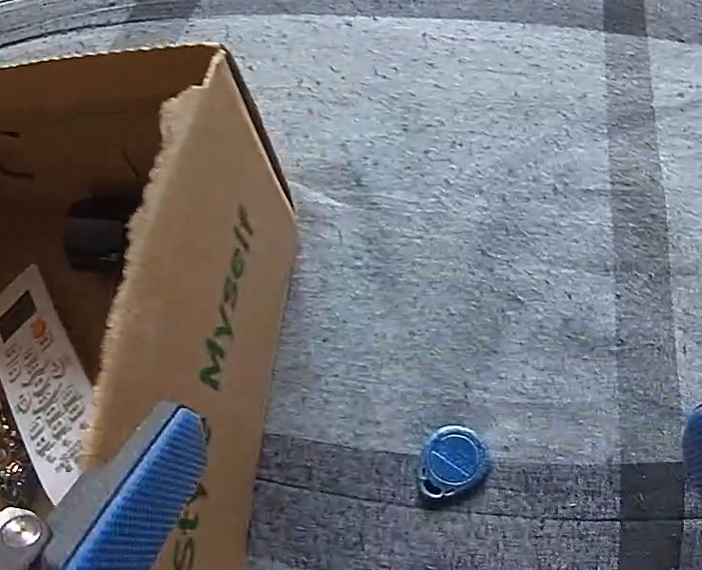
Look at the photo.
Q1. What's the front-to-back distance from the surface at (229, 398) to the surface at (515, 372), relative to the camera in cm?
A1. 3.1 cm

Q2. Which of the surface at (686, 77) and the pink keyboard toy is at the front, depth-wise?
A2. no pink keyboard toy visible

